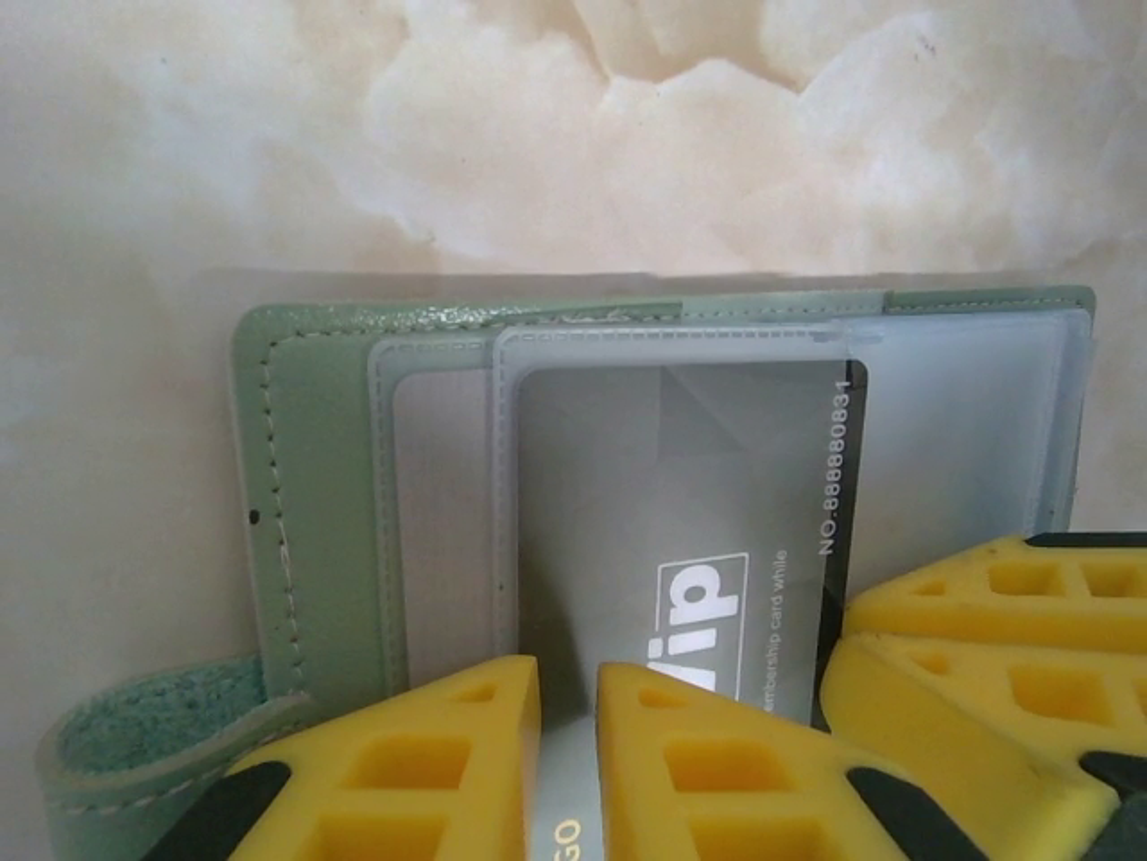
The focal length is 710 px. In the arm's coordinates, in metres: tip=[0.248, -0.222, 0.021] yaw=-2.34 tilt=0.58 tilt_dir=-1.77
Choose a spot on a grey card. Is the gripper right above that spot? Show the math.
Grey card: pixel (717, 487)
Where the gripper would land: (561, 688)
Error right in the picture ~ 0.024 m
Error up in the picture ~ 0.026 m
Picture right, in the arm's axes = (cos(yaw), sin(yaw)) = (cos(-2.34), sin(-2.34)) = (-0.696, -0.718)
Picture up, in the arm's axes = (-sin(yaw), cos(yaw)) = (0.718, -0.696)
Move = error right * picture right + error up * picture up = 0.024 * (-0.696, -0.718) + 0.026 * (0.718, -0.696) = (0.002, -0.035) m
Goal = tip + move = (0.248, -0.222) + (0.002, -0.035) = (0.250, -0.257) m
Distance to move = sqrt(0.002**2 + (-0.035)**2) = 0.035 m
Lined up (within 0.02 m)? 0.035 >= 0.02, so no
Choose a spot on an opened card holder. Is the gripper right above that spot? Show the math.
Opened card holder: pixel (307, 467)
Where the gripper would land: (561, 688)
Error right in the picture ~ -0.030 m
Error up in the picture ~ 0.032 m
Picture right, in the arm's axes = (cos(yaw), sin(yaw)) = (cos(-2.34), sin(-2.34)) = (-0.696, -0.718)
Picture up, in the arm's axes = (-sin(yaw), cos(yaw)) = (0.718, -0.696)
Move = error right * picture right + error up * picture up = -0.030 * (-0.696, -0.718) + 0.032 * (0.718, -0.696) = (0.044, -0.001) m
Goal = tip + move = (0.248, -0.222) + (0.044, -0.001) = (0.292, -0.223) m
Distance to move = sqrt(0.044**2 + (-0.001)**2) = 0.044 m
Lined up (within 0.02 m)? 0.044 >= 0.02, so no
